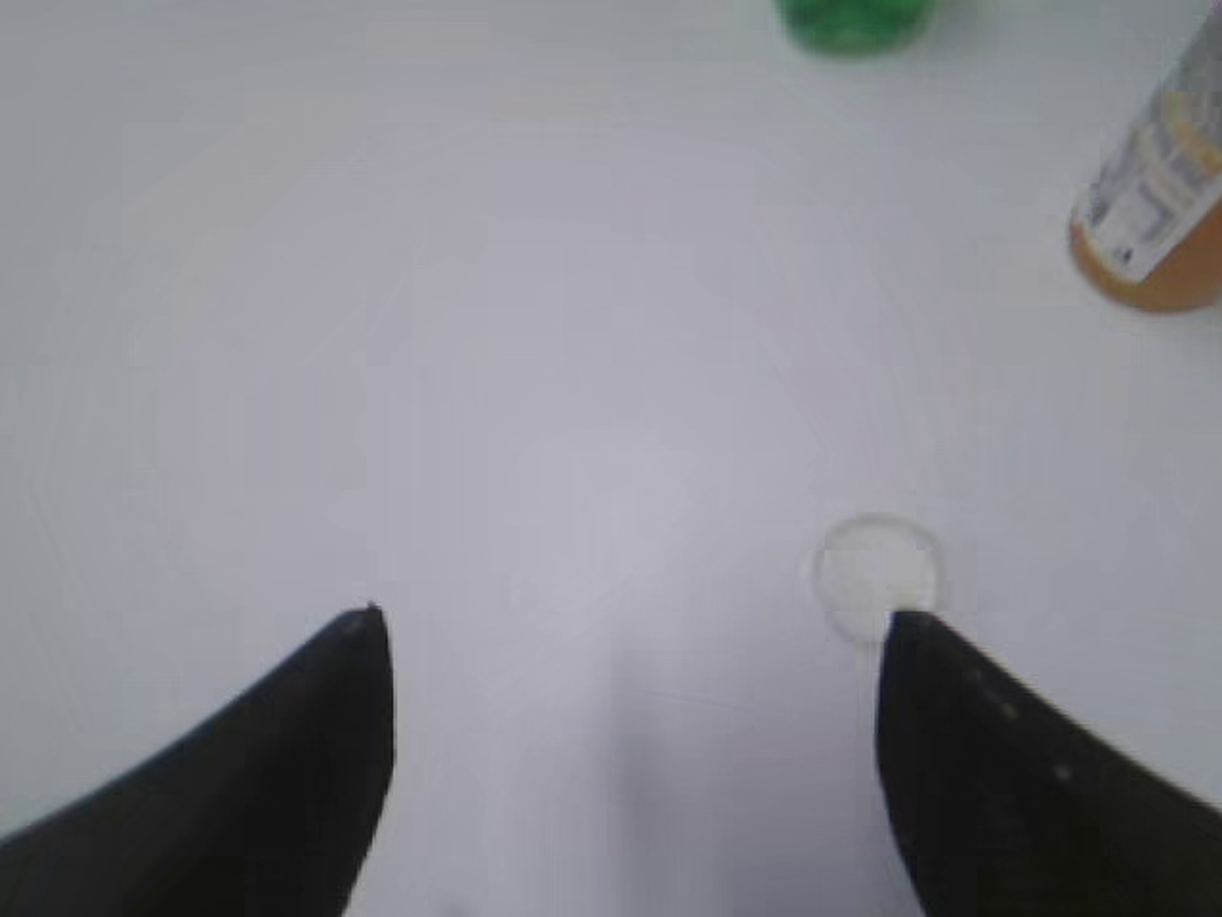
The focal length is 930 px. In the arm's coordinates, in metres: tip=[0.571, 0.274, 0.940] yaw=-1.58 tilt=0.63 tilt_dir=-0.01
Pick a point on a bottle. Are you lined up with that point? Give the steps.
Bottle: at (1148, 220)
Where the gripper would land if lowered straight down: (626, 689)
Gap right in the picture ≈ 0.142 m
Gap up in the picture ≈ 0.125 m
Picture right, in the arm's axes = (cos(yaw), sin(yaw)) = (cos(-1.58), sin(-1.58)) = (-0.009, -1.000)
Picture up, in the arm's axes = (-sin(yaw), cos(yaw)) = (1.000, -0.009)
Move = gap right · picture right + gap up · picture up = 0.142 · (-0.009, -1.000) + 0.125 · (1.000, -0.009) = (0.124, -0.143) m
Target = tip + move = (0.571, 0.274) + (0.124, -0.143) = (0.695, 0.131) m
Distance to move = √(0.124² + (-0.143)²) = 0.189 m
Lined up (within 0.02 m)? 0.189 ≥ 0.02, so no
